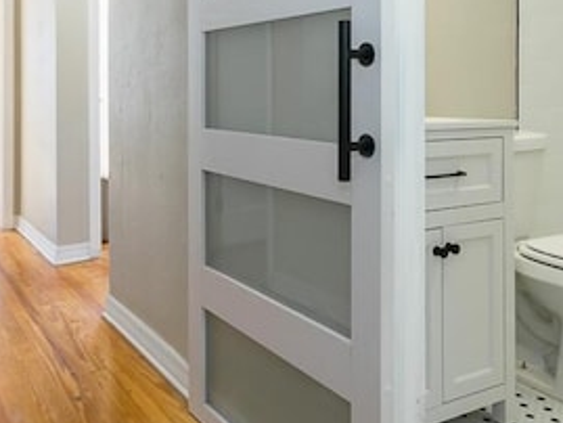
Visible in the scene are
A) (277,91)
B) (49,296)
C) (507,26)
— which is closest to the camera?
(277,91)

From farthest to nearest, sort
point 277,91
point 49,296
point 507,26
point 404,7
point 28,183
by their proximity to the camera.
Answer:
point 28,183, point 49,296, point 507,26, point 277,91, point 404,7

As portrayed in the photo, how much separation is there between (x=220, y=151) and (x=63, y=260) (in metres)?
2.26

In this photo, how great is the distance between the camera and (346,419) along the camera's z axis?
151 cm

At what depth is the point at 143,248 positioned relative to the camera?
8.44ft

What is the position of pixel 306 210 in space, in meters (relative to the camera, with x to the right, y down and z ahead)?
(0.06, -0.01, 1.57)

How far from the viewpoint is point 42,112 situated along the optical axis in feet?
12.8

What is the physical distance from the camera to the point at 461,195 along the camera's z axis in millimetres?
1889

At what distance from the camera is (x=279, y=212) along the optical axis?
5.49 feet

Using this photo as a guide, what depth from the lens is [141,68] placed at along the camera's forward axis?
8.17ft

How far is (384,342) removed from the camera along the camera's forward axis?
1.36 meters

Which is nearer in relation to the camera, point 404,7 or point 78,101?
point 404,7

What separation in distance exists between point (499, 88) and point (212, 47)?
1.26 metres

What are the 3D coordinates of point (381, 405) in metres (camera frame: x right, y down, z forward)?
(0.20, 0.38, 1.37)

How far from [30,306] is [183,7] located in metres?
1.70

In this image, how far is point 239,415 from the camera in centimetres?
193

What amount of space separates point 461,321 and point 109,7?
1.99 m

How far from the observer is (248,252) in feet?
5.97

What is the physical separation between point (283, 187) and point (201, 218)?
18.6 inches

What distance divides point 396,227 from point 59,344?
1754mm

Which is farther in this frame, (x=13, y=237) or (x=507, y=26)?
(x=13, y=237)

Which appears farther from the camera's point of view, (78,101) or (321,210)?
(78,101)

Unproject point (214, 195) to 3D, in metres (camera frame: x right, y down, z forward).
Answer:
(-0.21, -0.05, 1.96)
